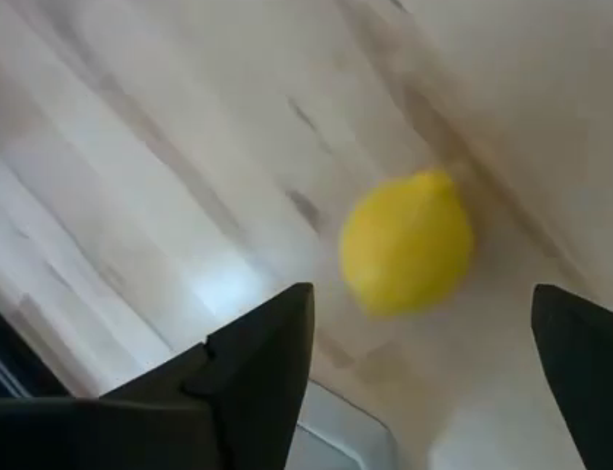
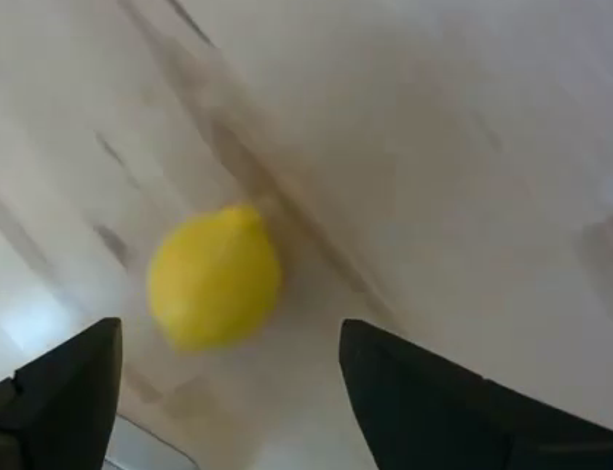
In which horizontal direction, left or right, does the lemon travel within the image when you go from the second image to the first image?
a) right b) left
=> a)
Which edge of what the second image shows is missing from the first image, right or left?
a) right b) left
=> a)
